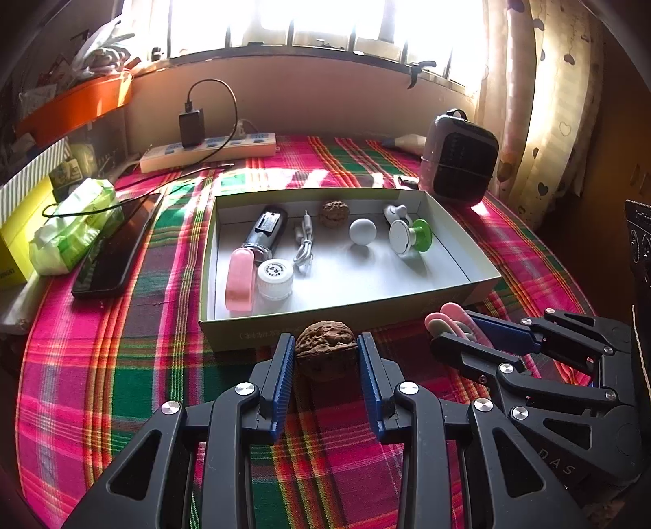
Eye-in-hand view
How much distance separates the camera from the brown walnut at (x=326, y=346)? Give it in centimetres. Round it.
roughly 11 centimetres
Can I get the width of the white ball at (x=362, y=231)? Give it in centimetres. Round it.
roughly 3 centimetres
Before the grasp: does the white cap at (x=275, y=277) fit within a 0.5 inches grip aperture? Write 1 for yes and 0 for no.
0
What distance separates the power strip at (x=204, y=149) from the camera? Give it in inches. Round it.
roughly 14 inches
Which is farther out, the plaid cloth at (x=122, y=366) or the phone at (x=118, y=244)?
the phone
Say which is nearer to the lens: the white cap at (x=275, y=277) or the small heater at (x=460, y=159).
the white cap
